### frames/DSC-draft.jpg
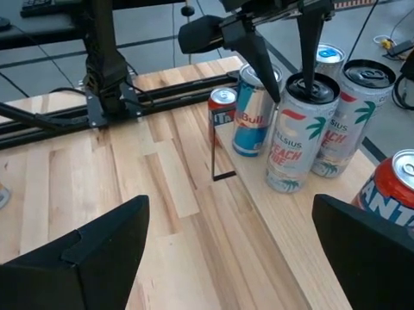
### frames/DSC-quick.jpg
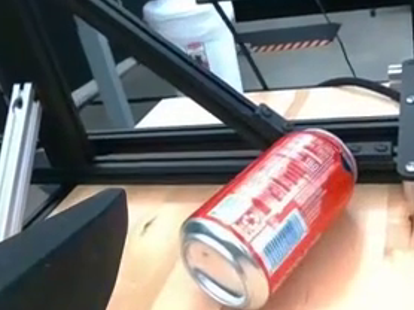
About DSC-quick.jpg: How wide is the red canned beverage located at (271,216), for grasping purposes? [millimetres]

60 millimeters.

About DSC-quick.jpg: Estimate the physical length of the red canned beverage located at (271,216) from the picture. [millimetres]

125 millimeters.

